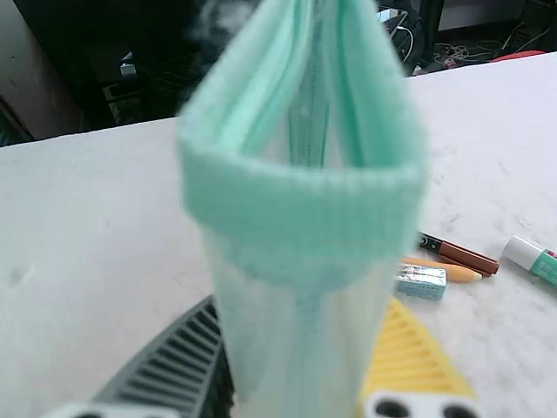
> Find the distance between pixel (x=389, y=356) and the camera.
Maybe 0.095 m.
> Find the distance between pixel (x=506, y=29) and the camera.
Maybe 2.266 m.
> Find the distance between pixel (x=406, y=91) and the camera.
Maybe 0.464 m.
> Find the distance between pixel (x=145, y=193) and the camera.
Maybe 0.369 m.
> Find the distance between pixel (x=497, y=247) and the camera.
Maybe 0.306 m.
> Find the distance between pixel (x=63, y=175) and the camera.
Maybe 0.392 m.
